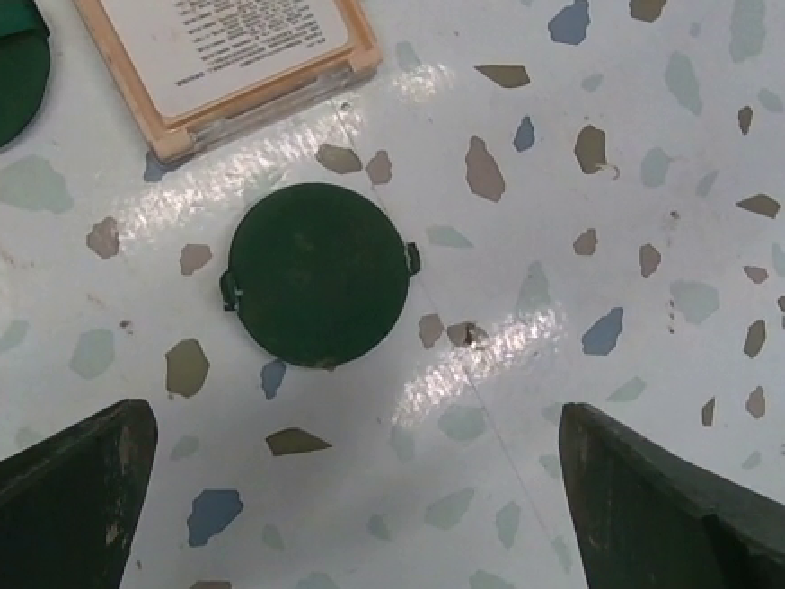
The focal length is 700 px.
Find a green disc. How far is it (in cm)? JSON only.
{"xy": [320, 275], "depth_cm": 20.1}
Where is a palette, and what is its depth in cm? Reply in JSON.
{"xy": [207, 6], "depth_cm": 18.9}
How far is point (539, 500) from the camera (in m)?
0.225
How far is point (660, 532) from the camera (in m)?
0.096
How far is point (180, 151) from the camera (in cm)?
18.8
